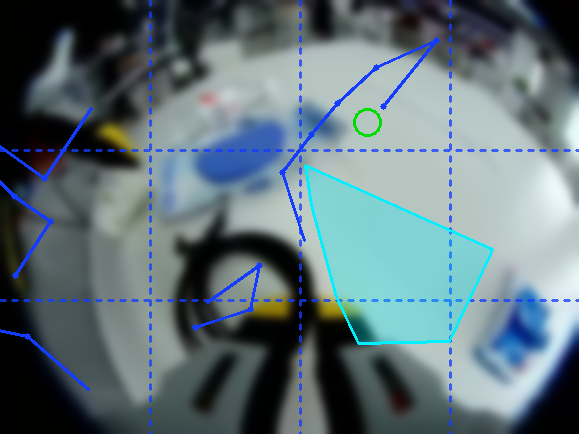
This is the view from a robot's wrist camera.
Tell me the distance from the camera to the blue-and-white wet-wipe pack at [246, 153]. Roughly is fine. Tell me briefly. 19 centimetres or so.
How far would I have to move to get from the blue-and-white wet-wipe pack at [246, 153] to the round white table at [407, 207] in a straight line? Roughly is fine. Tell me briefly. Around 17 centimetres.
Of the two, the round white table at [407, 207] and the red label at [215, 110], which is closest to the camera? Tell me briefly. The round white table, I think.
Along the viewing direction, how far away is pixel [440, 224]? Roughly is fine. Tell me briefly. Roughly 14 centimetres.
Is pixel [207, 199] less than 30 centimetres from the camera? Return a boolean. true
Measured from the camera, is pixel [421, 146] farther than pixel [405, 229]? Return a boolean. true
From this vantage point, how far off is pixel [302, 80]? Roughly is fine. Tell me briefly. Around 31 centimetres.
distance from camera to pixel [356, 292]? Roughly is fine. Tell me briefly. Around 12 centimetres.
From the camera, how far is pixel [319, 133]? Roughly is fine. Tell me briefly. I'd say 18 centimetres.
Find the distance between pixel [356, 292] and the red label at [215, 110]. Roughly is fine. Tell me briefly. About 25 centimetres apart.
